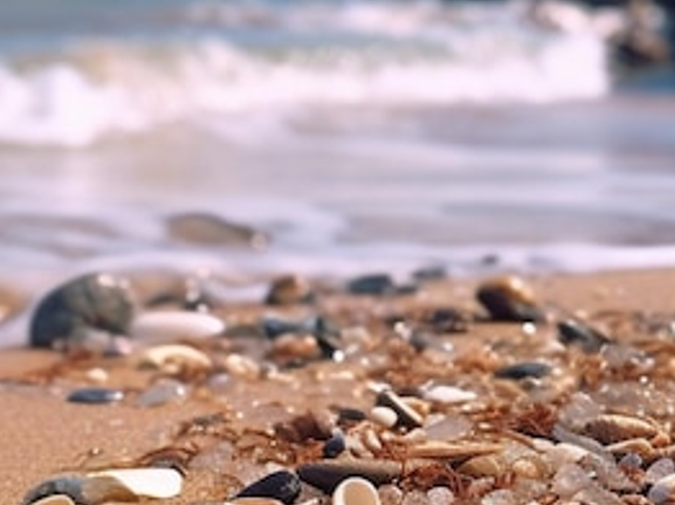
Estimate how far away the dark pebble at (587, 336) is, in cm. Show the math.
Opposite edges: (557, 322), (612, 341)
Physical size: about 2.5 cm
Size in pixels = sqrt((612 - 557)^2 + (341 - 322)^2) = 58 px
Focal length: about 1360 px
Depth = focal length * physical size / size in pixels = 1360 * 2.5 / 58 = 58.6 cm
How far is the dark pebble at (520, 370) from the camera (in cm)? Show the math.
Opposite edges: (495, 374), (554, 368)
Physical size: about 2.2 cm
Size in pixels = sqrt((554 - 495)^2 + (374 - 368)^2) = 59 px
Depth = focal length * physical size / size in pixels = 1360 * 2.2 / 59 = 50.7 cm
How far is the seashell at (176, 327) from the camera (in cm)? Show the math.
Opposite edges: (129, 327), (225, 325)
Physical size: about 4.4 cm
Size in pixels = sqrt((225 - 129)^2 + (327 - 325)^2) = 96 px
Depth = focal length * physical size / size in pixels = 1360 * 4.4 / 96 = 62.3 cm
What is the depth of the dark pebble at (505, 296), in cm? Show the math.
Opposite edges: (475, 298), (536, 299)
Physical size: about 2.9 cm
Size in pixels = sqrt((536 - 475)^2 + (299 - 298)^2) = 61 px
Depth = focal length * physical size / size in pixels = 1360 * 2.9 / 61 = 64.7 cm
